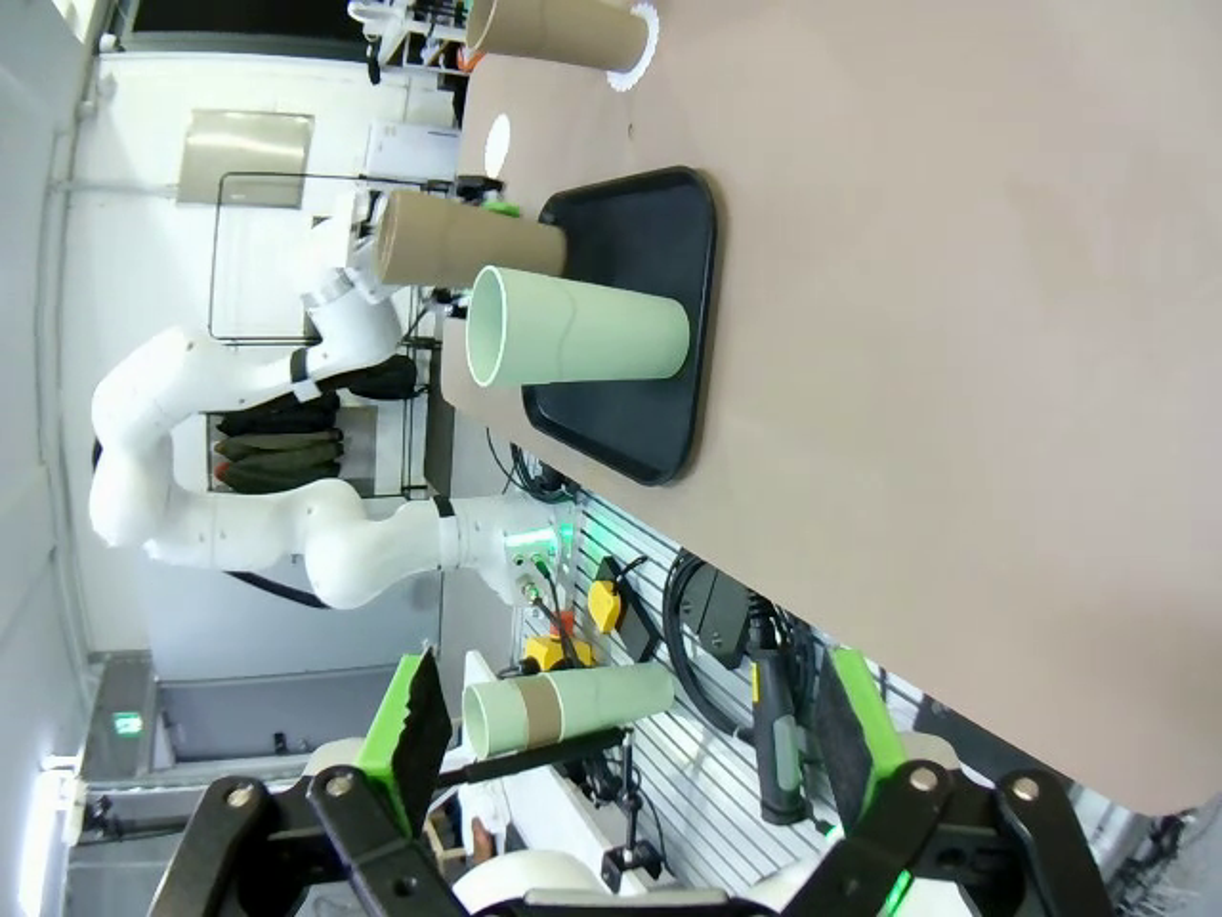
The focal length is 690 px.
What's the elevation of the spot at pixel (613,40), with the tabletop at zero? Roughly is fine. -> It's 35 millimeters up.
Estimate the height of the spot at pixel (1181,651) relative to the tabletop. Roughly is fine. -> It's 0 millimeters up.
